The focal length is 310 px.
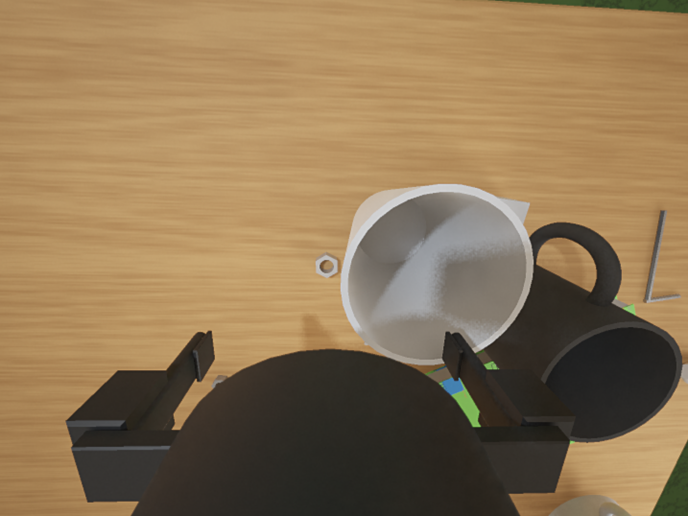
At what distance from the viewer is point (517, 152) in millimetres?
222

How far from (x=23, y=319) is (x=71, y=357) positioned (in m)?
0.04

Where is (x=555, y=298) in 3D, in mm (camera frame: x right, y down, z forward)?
(120, 23, 174)

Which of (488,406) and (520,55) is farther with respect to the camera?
(520,55)

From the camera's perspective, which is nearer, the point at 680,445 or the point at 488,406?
the point at 488,406

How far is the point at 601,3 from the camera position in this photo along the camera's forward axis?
926 millimetres

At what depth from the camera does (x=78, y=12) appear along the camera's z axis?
0.18 meters

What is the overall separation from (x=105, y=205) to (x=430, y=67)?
244 millimetres

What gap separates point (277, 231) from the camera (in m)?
0.23

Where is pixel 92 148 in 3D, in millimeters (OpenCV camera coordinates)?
(-170, -74, 208)

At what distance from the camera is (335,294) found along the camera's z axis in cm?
25.0

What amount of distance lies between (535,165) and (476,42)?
0.09 metres

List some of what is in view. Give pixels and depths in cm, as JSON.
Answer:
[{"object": "nut", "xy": [326, 271], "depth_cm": 23.8}, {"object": "mug", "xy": [604, 363], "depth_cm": 19.5}, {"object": "hex key", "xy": [654, 263], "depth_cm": 25.1}, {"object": "cup", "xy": [434, 269], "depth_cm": 20.6}]

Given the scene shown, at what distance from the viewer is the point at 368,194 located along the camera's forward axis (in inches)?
8.90

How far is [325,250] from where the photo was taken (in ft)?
0.78

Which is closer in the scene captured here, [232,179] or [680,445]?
[232,179]

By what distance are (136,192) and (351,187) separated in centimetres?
15.2

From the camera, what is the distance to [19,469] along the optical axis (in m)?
0.29
